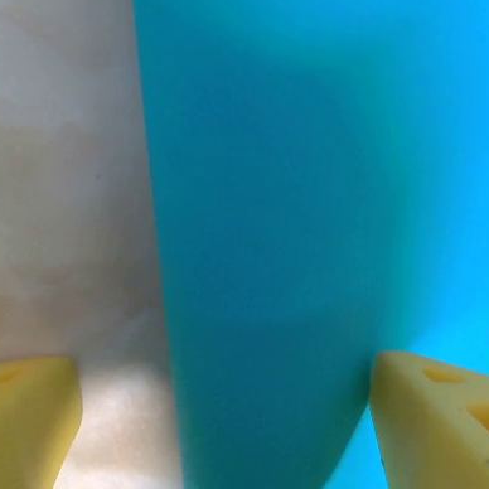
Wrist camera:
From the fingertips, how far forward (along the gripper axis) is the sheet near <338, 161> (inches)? approx. 0.5 in
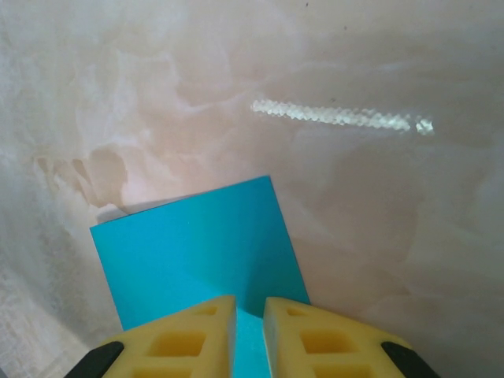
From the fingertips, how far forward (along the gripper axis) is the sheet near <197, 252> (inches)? approx. 0.7 in
